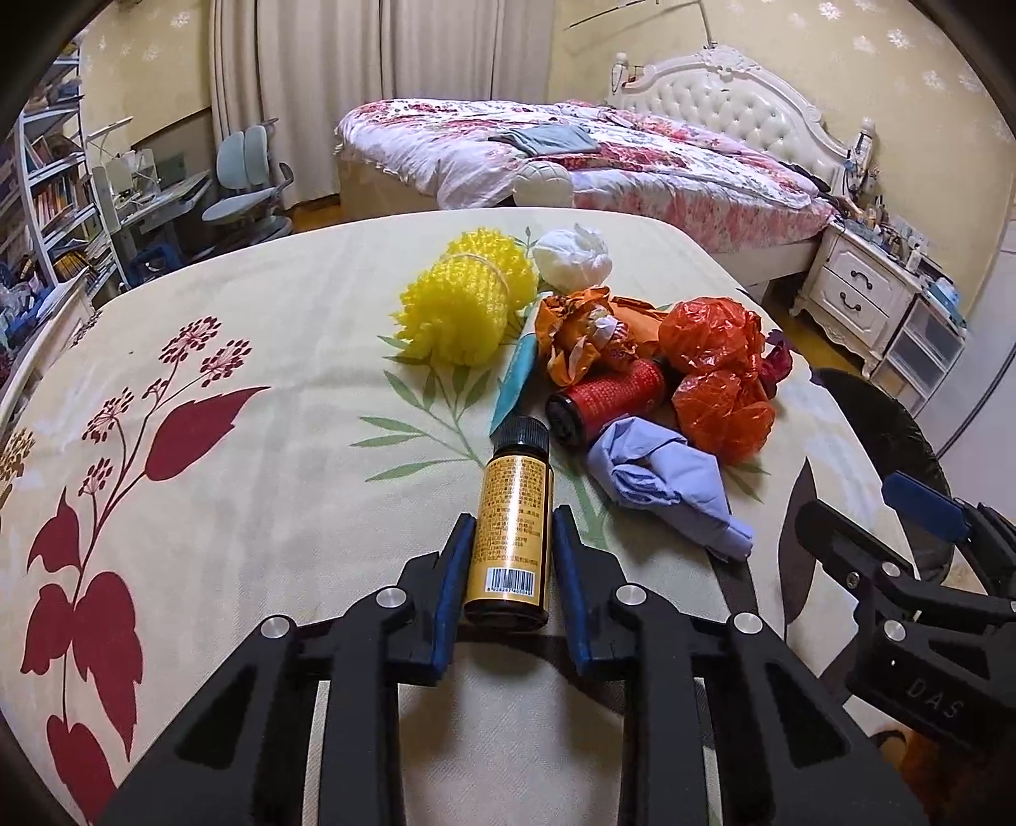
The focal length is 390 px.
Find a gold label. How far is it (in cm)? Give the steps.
Position in the image: (513, 527)
Edges: (477, 527), (549, 532)
Size in the image = sqrt((549 - 477)**2 + (532 - 527)**2) = 72 px
Physical size ~ 2.0 cm
Depth = focal length * physical size / size in the image = 390 * 2.0 / 72 = 10.8 cm
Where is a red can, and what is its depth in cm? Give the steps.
Position in the image: (603, 403)
Edges: (595, 372), (619, 418)
Size in the image = sqrt((619 - 595)**2 + (418 - 372)**2) = 52 px
Physical size ~ 2.1 cm
Depth = focal length * physical size / size in the image = 390 * 2.1 / 52 = 15.8 cm
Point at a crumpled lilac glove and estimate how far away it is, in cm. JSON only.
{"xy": [660, 479], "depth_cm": 13.1}
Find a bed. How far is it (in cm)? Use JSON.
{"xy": [603, 152], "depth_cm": 62.1}
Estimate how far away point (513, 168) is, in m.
0.538
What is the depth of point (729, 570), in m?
0.125
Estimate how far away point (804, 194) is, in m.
1.001
